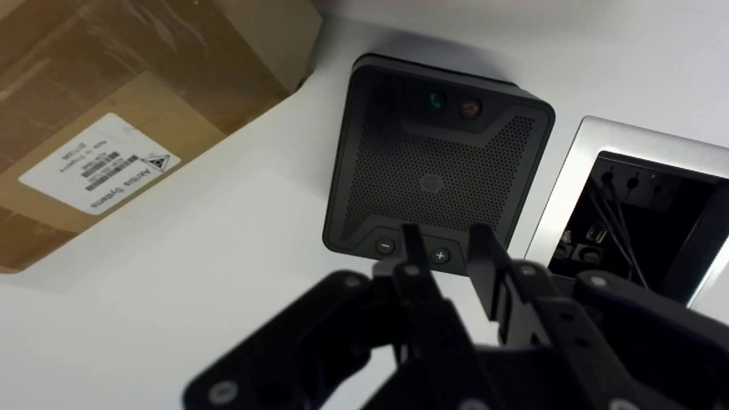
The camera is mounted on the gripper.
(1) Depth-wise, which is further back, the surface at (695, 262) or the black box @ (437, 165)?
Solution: The surface at (695, 262), by depth.
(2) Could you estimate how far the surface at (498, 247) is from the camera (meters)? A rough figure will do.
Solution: 0.14 m, roughly.
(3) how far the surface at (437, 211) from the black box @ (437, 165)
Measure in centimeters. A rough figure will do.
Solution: Looks like 3 cm.
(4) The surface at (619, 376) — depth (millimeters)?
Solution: Roughly 76 mm.
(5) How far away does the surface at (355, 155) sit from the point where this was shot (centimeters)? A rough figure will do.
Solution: Estimated at 24 cm.
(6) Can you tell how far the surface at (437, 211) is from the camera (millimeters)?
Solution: The depth is 255 mm.
